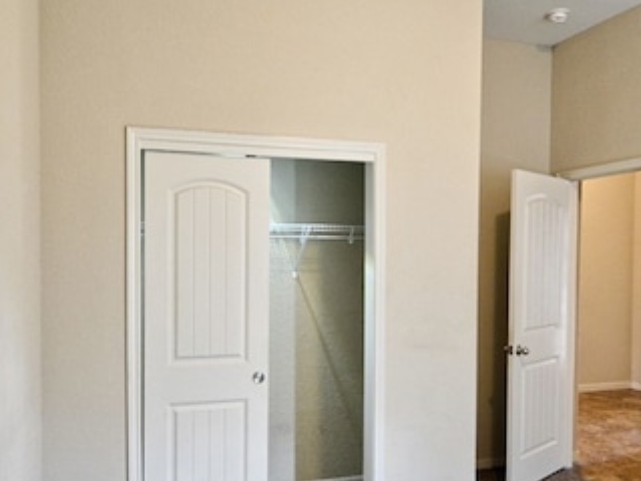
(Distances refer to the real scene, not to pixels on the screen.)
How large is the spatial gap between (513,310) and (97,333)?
246 cm

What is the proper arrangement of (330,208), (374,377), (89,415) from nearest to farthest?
(89,415) → (374,377) → (330,208)

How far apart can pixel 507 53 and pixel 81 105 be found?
3.03m

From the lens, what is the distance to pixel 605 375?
6.61 meters

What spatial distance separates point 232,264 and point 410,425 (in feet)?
4.34

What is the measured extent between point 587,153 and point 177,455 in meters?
3.23

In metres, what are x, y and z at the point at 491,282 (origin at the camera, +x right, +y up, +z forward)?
(1.24, -0.31, 4.28)

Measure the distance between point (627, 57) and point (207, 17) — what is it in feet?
8.61

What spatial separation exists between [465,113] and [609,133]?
3.95ft

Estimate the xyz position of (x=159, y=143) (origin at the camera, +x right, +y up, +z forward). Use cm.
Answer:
(-76, 45, 278)

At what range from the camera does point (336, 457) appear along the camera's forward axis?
379cm

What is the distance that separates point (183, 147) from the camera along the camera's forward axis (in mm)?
2822

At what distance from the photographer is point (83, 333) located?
8.68 ft

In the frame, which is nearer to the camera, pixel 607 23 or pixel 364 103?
pixel 364 103

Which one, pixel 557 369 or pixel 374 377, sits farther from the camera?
pixel 557 369

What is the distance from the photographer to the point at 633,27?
371 cm

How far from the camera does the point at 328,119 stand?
307cm

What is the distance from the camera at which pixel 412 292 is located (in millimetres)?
3203

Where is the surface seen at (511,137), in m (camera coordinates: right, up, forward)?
(1.38, 0.74, 4.30)

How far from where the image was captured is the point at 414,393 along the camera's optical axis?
3.20m

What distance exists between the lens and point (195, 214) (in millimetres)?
2871

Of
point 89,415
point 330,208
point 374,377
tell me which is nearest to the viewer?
point 89,415

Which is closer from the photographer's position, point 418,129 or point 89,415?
point 89,415
